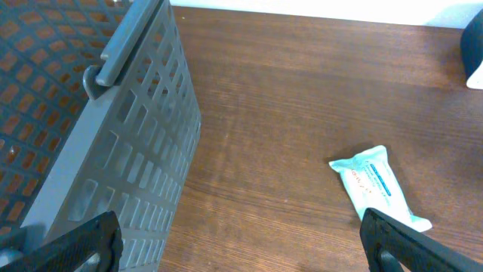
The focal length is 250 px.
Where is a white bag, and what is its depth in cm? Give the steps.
Pixel: (367, 177)
Edge pixels: (356, 209), (398, 184)
Size in the image = √((398 − 356)² + (209 − 184)²) = 49 px
Physical size ≈ 6.6 cm
Distance from the camera = focal length × physical size ÷ size in the image = 250 × 6.6 ÷ 49 = 33.7 cm
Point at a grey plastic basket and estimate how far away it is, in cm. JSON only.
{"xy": [118, 172], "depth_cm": 19.3}
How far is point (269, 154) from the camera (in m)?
0.41
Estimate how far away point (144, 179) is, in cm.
24.4
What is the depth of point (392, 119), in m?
0.41
